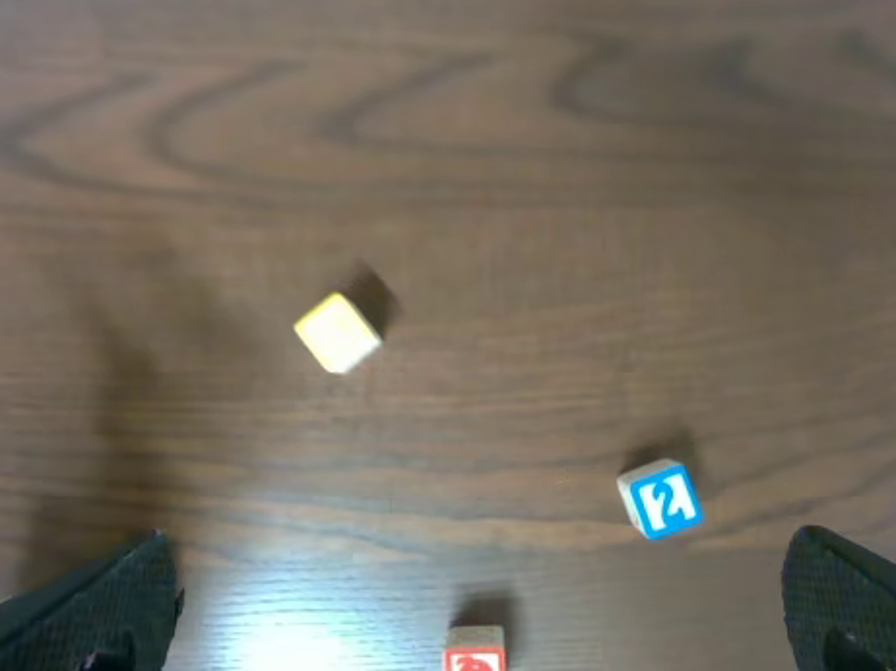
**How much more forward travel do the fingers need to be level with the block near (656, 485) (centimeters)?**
about 18.4 cm

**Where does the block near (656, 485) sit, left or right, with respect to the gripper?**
right

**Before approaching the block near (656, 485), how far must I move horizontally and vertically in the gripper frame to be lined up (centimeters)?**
9.1 cm to the right, 12.1 cm down

